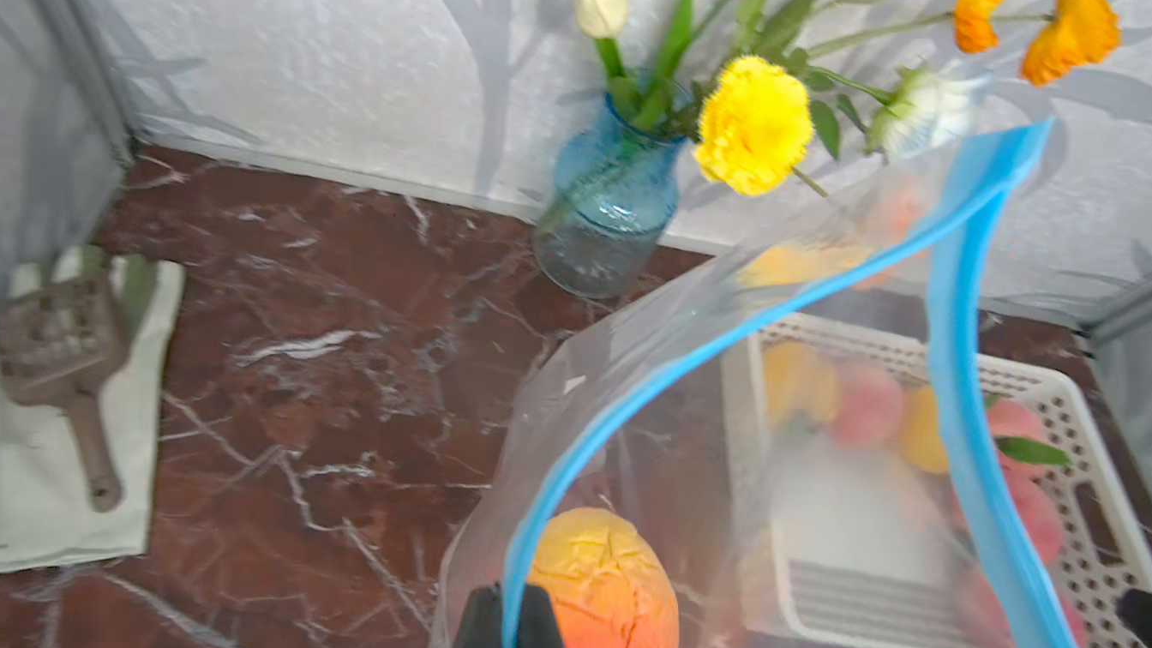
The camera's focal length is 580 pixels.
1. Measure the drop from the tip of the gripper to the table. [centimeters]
38.7
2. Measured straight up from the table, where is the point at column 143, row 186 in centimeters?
0.0
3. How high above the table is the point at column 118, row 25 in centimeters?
11.0
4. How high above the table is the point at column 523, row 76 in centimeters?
14.0
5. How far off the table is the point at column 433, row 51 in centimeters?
14.7
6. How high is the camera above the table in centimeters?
49.3
